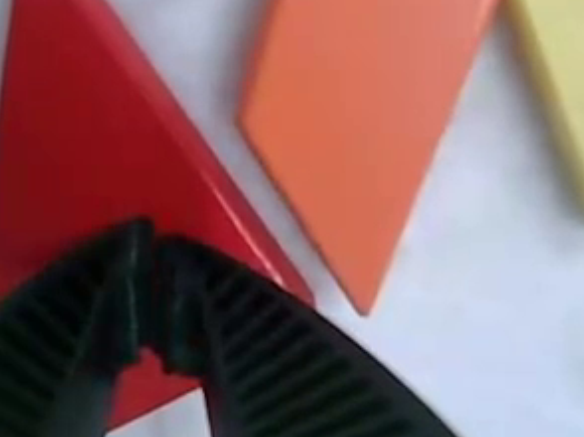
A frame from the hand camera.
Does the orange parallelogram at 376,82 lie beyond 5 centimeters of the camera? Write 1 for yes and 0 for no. 1
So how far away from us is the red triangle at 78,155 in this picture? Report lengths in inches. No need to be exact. The red triangle at 78,155 sits about 5 inches away.
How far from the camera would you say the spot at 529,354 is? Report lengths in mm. It's roughly 138 millimeters from the lens.
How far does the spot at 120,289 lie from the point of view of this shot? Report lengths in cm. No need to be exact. Estimated at 11 centimeters.
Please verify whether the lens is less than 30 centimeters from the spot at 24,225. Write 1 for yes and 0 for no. 1
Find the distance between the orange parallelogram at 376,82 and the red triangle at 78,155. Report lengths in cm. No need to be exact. It's about 4 centimeters.
